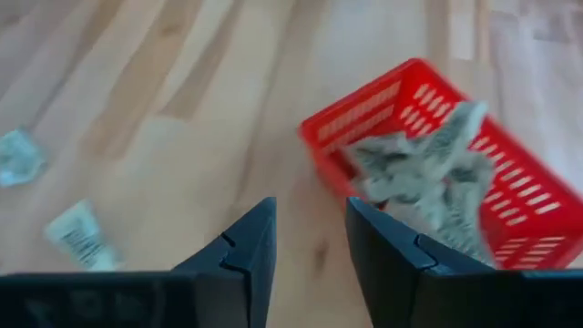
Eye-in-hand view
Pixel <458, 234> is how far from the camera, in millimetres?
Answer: Around 187mm
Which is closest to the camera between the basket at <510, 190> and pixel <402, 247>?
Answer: Pixel <402, 247>
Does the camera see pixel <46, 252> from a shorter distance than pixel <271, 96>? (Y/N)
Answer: Y
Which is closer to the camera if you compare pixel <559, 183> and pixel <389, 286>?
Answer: Pixel <389, 286>
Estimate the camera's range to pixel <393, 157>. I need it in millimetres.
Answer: Around 216mm
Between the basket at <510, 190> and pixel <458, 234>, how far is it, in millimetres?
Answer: Around 53mm
